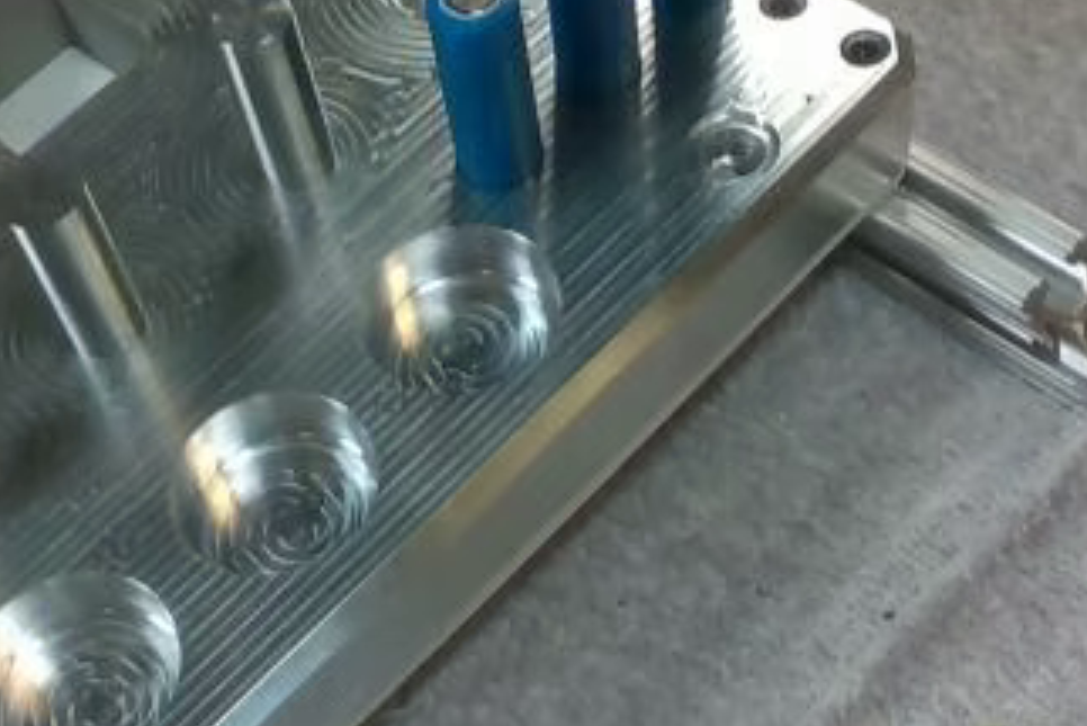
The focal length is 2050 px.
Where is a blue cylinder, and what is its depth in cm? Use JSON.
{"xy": [474, 8], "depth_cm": 37.4}
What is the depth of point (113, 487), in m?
0.382
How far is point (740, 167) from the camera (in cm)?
40.2
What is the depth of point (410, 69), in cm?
42.5
